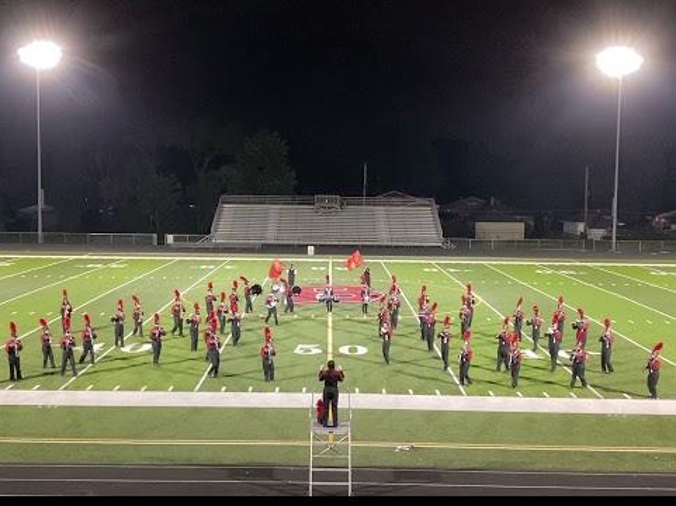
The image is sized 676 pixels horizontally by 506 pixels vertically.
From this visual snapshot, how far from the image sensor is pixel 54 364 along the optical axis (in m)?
13.7

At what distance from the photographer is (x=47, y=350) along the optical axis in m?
13.4

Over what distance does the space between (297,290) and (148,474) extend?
1112 cm

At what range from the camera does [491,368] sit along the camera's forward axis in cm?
1404

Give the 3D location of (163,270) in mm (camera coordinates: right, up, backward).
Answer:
(-6594, -664, -29543)

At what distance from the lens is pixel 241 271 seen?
2952 cm

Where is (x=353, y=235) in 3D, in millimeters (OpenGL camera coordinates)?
(884, 1010, -44981)

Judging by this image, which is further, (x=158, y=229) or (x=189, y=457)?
(x=158, y=229)

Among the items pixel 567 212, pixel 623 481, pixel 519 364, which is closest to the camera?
pixel 623 481

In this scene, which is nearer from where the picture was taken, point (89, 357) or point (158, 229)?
point (89, 357)

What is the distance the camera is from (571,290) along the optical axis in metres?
24.8

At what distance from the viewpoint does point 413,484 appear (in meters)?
8.39

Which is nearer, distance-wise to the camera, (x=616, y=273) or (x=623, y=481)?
(x=623, y=481)

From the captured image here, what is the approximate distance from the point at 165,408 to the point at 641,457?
6380 mm

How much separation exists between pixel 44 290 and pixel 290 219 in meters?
24.9

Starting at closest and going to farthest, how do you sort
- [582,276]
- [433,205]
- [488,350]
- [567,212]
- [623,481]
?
[623,481] → [488,350] → [582,276] → [433,205] → [567,212]

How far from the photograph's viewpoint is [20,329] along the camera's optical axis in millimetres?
17016

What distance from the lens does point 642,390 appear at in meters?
12.7

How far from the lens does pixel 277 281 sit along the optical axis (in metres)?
22.2

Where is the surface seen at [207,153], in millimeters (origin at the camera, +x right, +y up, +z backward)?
(-10918, 8275, -65161)

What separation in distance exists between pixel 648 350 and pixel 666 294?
9.11 metres

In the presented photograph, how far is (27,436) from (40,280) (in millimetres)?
16847

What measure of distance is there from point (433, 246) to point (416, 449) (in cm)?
3276
